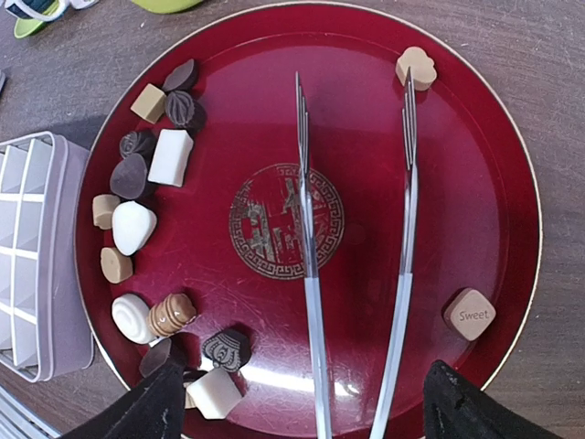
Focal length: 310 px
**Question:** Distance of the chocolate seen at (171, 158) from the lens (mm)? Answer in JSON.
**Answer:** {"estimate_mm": 185}

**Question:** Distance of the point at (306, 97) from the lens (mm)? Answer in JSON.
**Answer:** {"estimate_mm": 194}

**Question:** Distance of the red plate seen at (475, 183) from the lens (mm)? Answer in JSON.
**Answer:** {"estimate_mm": 169}

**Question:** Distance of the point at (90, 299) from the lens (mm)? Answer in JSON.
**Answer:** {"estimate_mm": 177}

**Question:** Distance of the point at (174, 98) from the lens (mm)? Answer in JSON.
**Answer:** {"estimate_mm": 193}

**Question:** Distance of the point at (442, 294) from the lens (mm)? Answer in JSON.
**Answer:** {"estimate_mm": 164}

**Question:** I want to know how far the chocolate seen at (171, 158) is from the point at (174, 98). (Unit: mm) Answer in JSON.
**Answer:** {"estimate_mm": 46}

